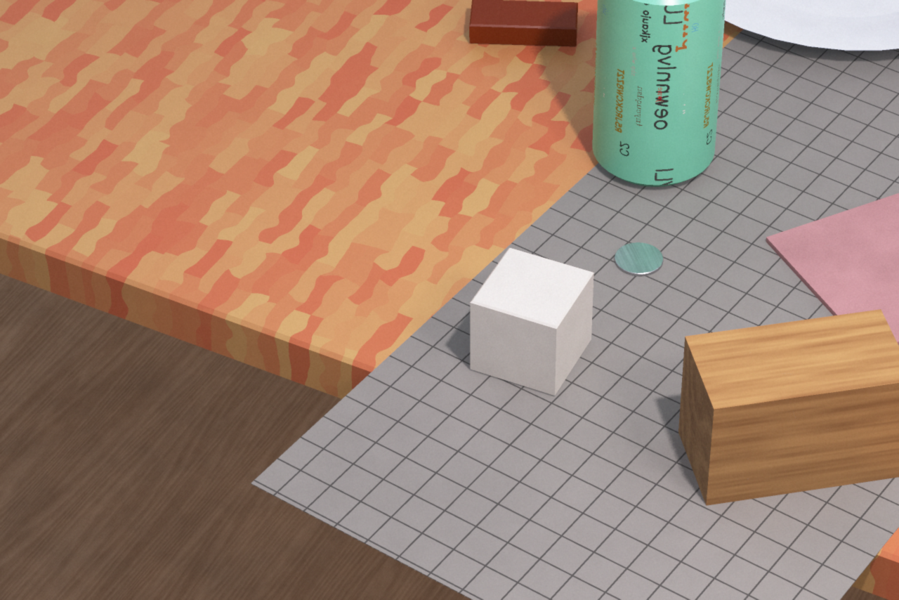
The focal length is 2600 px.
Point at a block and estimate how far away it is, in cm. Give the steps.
Position in the image: (523, 22)
Edge pixels: (470, 21), (577, 24)
Size in pixels = sqrt((577 - 470)**2 + (24 - 21)**2) = 107 px
Real size ~ 6.0 cm
Depth = focal length * real size / size in pixels = 2600 * 6.0 / 107 = 145.8 cm
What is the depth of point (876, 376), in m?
1.168
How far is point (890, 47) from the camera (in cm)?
143.7
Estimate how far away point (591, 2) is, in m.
1.500
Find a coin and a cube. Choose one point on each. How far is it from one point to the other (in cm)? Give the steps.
Coin: pixel (638, 259), depth ~ 132.2 cm
Cube: pixel (531, 321), depth ~ 122.4 cm
Offset across the image ~ 6.5 cm
Depth offset = 132.2 - 122.4 = 9.8 cm
Straight-line distance = sqrt(offset across the image**2 + depth offset**2) = sqrt(6.5**2 + 9.8**2) = 11.8 cm
